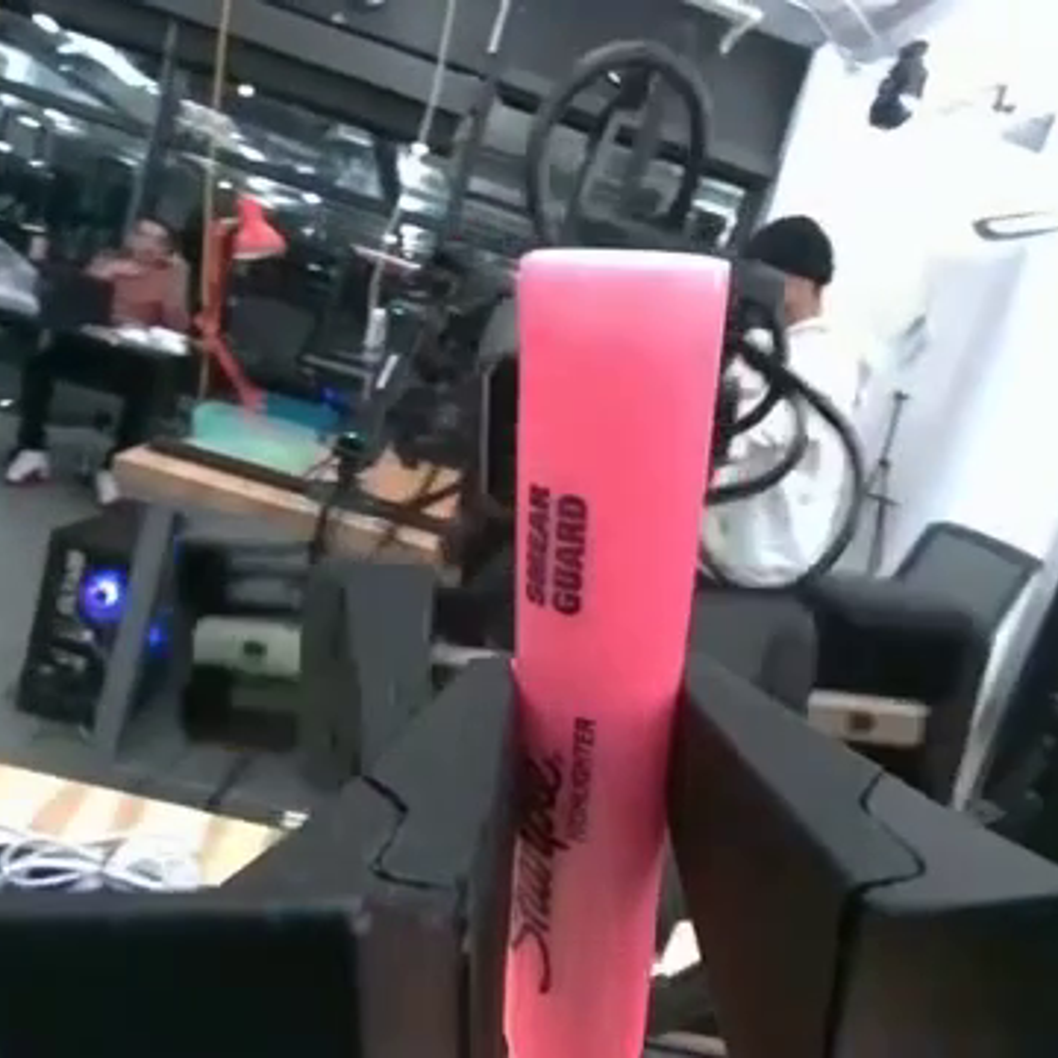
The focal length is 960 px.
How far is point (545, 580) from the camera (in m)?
0.090
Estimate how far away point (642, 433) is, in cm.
8.3
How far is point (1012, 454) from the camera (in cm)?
367.8
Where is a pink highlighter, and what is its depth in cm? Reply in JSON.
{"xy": [624, 307], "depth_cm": 7.9}
